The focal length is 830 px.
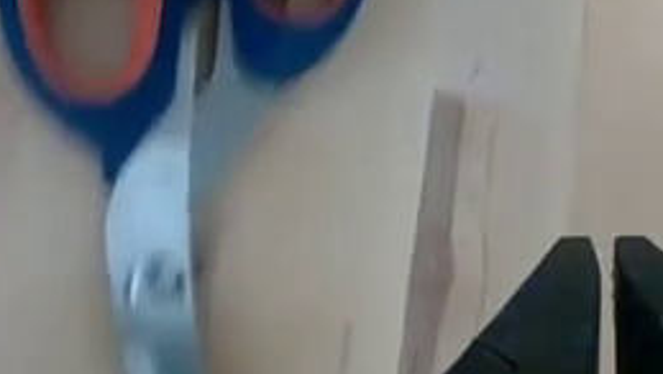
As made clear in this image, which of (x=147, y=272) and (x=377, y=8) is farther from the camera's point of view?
(x=377, y=8)

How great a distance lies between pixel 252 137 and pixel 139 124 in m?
0.03

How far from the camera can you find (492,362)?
0.227 feet

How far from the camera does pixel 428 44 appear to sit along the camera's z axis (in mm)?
221

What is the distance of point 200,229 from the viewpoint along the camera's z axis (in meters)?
0.20

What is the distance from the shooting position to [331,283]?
0.21 metres

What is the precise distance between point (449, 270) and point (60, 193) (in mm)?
91

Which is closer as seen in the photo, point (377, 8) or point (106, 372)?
point (106, 372)

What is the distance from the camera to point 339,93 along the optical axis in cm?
21.3

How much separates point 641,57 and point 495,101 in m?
0.05

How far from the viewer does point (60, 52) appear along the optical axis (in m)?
0.20

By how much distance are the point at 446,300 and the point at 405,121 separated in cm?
4.7

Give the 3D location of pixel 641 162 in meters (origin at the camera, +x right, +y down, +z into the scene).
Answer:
(0.090, -0.007, 0.231)

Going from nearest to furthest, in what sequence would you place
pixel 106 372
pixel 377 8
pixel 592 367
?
1. pixel 592 367
2. pixel 106 372
3. pixel 377 8

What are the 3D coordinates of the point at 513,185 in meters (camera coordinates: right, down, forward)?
(0.049, 0.000, 0.220)

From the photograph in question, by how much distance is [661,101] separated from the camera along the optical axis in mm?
236

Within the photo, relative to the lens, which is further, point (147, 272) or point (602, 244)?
point (602, 244)

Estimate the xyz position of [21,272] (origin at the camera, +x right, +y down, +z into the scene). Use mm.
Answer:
(-62, 17, 192)

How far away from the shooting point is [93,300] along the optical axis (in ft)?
0.64

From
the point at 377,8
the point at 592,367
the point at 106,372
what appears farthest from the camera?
the point at 377,8

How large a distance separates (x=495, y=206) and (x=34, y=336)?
0.11 metres

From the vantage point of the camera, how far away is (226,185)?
203 mm

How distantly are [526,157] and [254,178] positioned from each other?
0.238 feet
